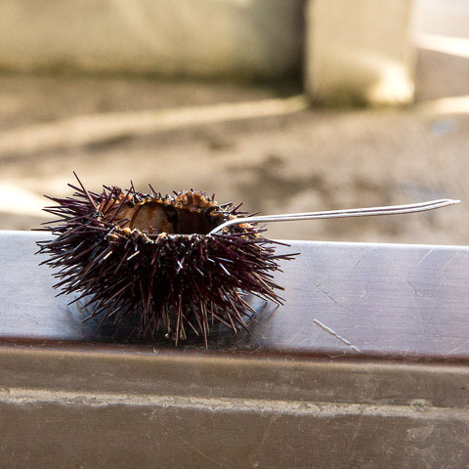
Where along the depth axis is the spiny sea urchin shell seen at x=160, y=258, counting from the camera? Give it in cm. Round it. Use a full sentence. The spiny sea urchin shell seen at x=160, y=258 lies at roughly 38 cm from the camera.
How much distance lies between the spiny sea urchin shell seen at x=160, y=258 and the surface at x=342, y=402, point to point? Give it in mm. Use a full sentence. From the spiny sea urchin shell seen at x=160, y=258 to the surface at x=342, y=402 it is 93 mm.
